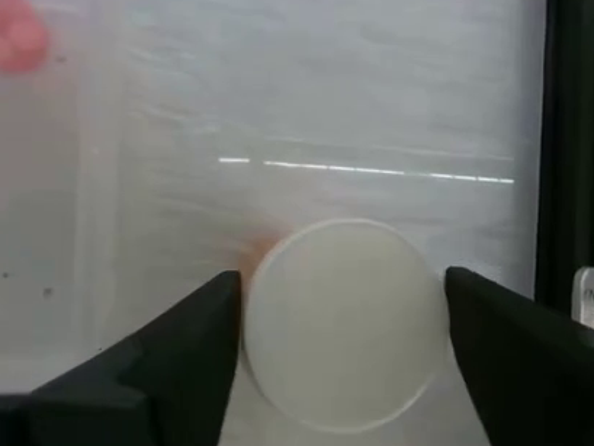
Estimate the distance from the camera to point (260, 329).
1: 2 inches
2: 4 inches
2

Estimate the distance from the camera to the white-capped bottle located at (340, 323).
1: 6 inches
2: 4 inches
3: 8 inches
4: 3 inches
2

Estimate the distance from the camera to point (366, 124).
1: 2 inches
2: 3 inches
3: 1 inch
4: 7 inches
4

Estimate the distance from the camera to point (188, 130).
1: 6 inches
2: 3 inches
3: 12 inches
1

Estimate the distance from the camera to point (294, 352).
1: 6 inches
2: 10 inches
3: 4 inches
3

